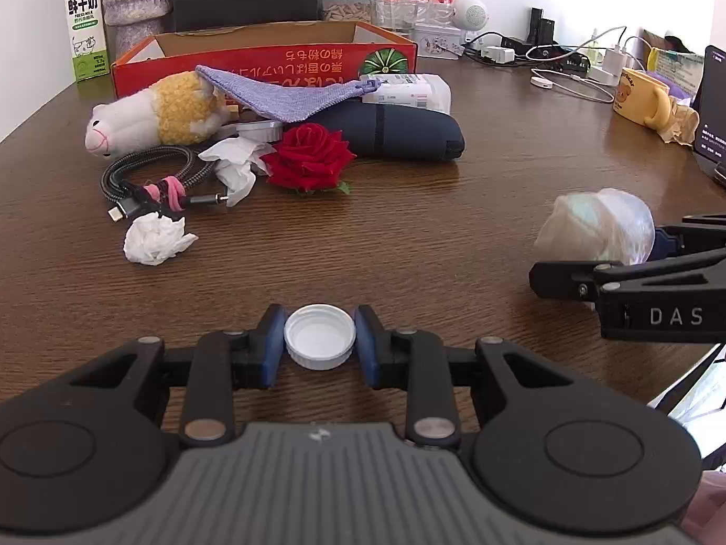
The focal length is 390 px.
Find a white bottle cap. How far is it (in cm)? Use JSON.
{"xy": [320, 334], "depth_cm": 14.4}
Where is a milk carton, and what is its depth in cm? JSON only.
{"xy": [87, 36], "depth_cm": 58.2}
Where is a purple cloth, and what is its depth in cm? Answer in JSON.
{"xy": [291, 105], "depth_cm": 27.9}
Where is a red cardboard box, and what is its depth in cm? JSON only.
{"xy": [293, 53], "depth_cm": 37.1}
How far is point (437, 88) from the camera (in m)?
0.343
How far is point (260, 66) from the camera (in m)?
0.373
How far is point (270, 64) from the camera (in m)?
0.373
